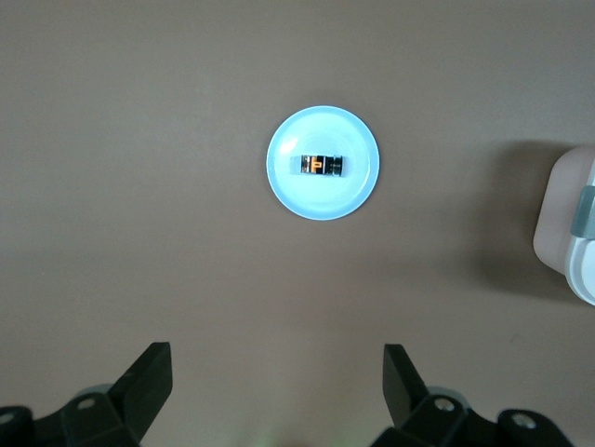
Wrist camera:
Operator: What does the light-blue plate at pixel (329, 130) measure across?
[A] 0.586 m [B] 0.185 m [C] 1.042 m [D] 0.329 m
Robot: [B] 0.185 m
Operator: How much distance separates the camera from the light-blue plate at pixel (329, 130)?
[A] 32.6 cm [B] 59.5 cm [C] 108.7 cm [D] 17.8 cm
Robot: [B] 59.5 cm
